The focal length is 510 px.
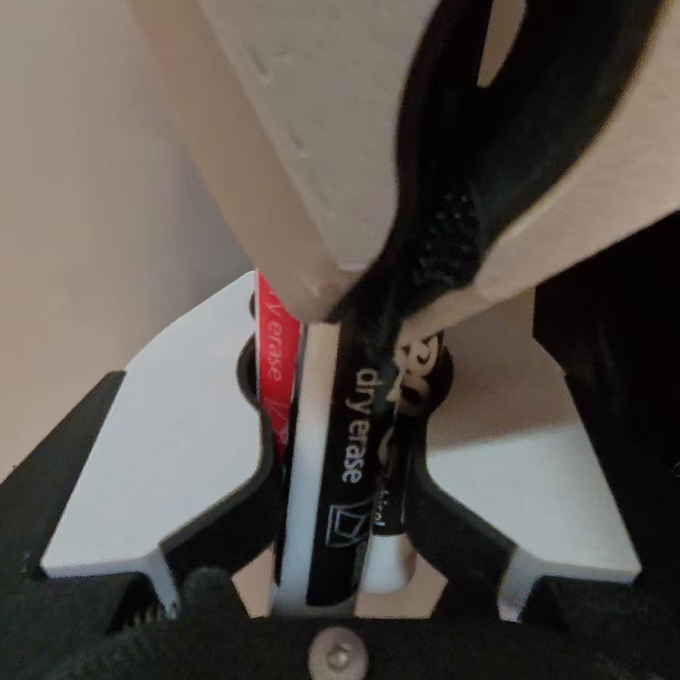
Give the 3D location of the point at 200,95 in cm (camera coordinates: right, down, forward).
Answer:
(-1.0, -1.7, 3.5)

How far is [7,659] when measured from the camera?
5.6 centimetres

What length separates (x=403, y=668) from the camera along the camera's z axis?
0.051m

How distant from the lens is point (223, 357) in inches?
3.86

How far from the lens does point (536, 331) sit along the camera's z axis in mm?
281

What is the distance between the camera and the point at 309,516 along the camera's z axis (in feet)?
0.287

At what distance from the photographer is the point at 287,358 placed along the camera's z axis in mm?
89

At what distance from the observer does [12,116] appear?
11.9cm

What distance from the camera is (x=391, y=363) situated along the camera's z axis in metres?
0.076

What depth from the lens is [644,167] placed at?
0.036 m
